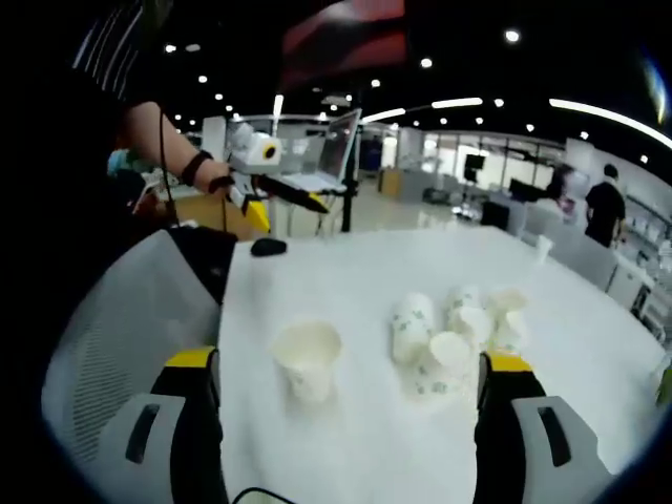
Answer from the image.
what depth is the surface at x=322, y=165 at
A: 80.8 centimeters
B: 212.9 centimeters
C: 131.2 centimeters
A
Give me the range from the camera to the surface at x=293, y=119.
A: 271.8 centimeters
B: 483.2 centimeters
B
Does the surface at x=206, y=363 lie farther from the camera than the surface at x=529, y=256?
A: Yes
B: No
B
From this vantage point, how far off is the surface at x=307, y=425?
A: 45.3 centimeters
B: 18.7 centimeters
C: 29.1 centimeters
B
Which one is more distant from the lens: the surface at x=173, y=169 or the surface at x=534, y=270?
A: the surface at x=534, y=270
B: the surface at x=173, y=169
A
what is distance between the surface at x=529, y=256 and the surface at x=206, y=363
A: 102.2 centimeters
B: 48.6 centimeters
A
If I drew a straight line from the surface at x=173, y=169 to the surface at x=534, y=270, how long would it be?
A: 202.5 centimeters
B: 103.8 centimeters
B
